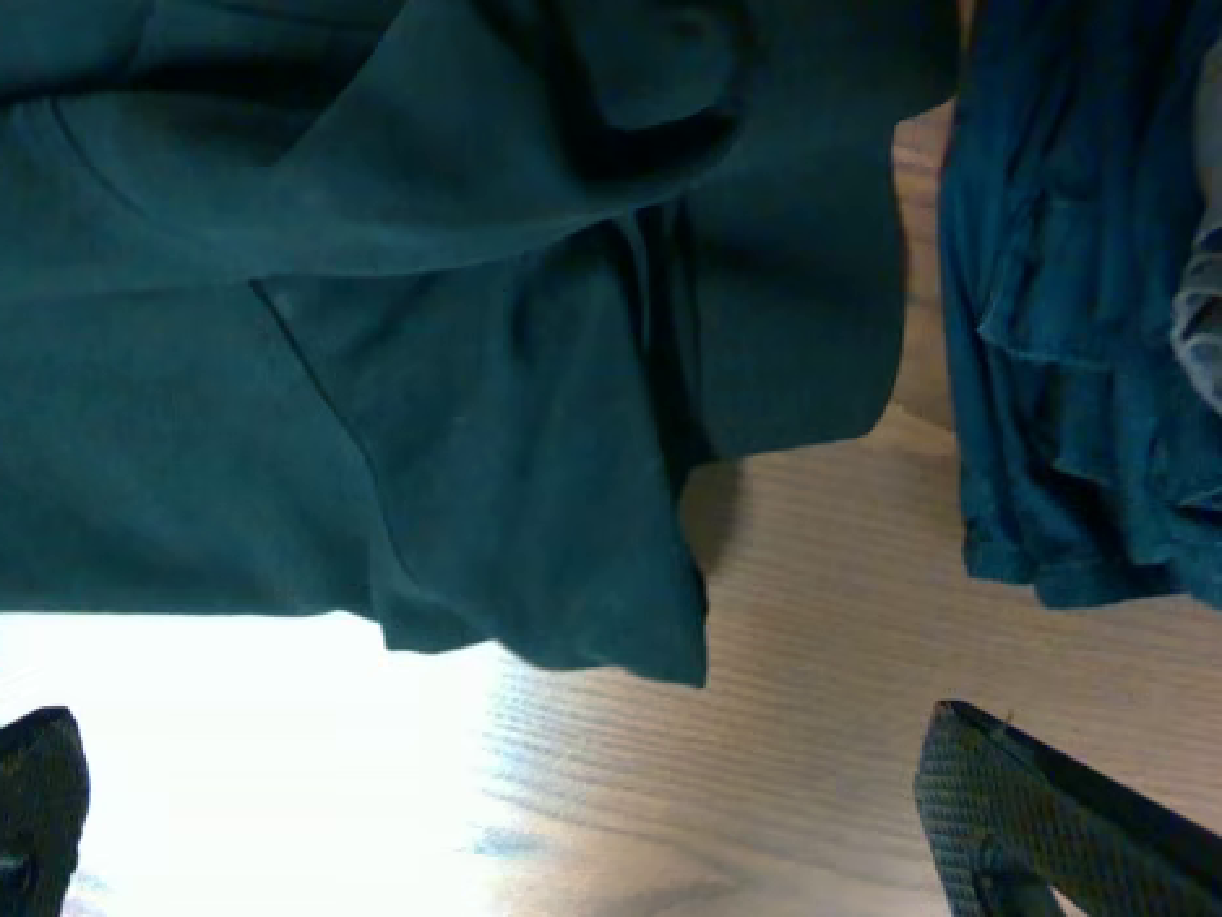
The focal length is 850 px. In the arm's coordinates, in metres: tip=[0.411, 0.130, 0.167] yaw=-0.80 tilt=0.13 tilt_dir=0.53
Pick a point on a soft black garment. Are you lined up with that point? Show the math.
Soft black garment: pixel (217, 308)
Where the gripper would land: (481, 453)
Gap right in the picture: about -0.074 m
Gap up in the picture: about 0.033 m
Picture right, in the arm's axes = (cos(yaw), sin(yaw)) = (cos(-0.80), sin(-0.80)) = (0.697, -0.717)
Picture up, in the arm's axes = (-sin(yaw), cos(yaw)) = (0.717, 0.697)
Move = gap right * picture right + gap up * picture up = -0.074 * (0.697, -0.717) + 0.033 * (0.717, 0.697) = (-0.028, 0.076) m
New position = tip + move = (0.411, 0.130) + (-0.028, 0.076) = (0.383, 0.206) m
Distance to move = sqrt((-0.028)^2 + 0.076^2) = 0.081 m
Lined up (within 0.02 m)? 0.081 >= 0.02, so no
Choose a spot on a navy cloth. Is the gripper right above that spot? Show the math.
Navy cloth: pixel (1119, 509)
Where the gripper would land: (481, 453)
Gap right in the picture: about 0.183 m
Gap up in the picture: about -0.022 m
Picture right, in the arm's axes = (cos(yaw), sin(yaw)) = (cos(-0.80), sin(-0.80)) = (0.697, -0.717)
Picture up, in the arm's axes = (-sin(yaw), cos(yaw)) = (0.717, 0.697)
Move = gap right * picture right + gap up * picture up = 0.183 * (0.697, -0.717) + (-0.022) * (0.717, 0.697) = (0.112, -0.147) m
New position = tip + move = (0.411, 0.130) + (0.112, -0.147) = (0.523, -0.017) m
Distance to move = sqrt(0.112^2 + (-0.147)^2) = 0.185 m
Lined up (within 0.02 m)? 0.185 >= 0.02, so no
